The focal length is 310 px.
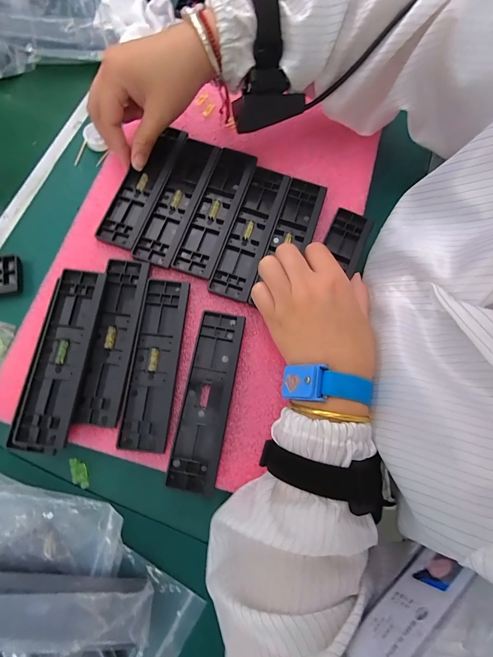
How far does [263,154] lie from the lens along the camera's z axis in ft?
1.200

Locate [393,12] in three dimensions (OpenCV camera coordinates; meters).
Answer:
(0.131, -0.282, 0.284)

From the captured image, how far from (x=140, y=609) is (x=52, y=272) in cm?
30.4

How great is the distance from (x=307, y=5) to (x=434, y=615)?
0.440m

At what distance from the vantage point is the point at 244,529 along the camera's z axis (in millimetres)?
199

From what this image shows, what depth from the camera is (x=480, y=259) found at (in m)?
0.217

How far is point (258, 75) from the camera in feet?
0.966

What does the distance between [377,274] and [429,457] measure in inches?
6.76

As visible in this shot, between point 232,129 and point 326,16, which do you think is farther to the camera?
point 232,129

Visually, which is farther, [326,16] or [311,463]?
[326,16]

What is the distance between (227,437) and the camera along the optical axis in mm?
271

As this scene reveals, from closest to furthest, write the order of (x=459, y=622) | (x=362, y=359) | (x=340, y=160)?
(x=459, y=622), (x=362, y=359), (x=340, y=160)

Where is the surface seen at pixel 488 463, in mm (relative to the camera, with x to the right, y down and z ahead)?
(134, 75, 172)

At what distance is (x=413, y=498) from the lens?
0.182m

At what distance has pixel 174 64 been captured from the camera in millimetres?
279

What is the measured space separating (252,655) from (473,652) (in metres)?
0.121

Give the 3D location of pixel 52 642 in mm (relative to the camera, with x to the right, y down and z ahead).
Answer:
(-138, 224, 210)

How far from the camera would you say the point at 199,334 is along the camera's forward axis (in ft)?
0.960

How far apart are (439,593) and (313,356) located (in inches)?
6.09

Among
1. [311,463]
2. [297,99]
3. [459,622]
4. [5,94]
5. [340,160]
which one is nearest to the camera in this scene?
[459,622]

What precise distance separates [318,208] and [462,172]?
13.3 cm

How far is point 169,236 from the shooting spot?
1.051 ft

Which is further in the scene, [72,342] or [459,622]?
[72,342]
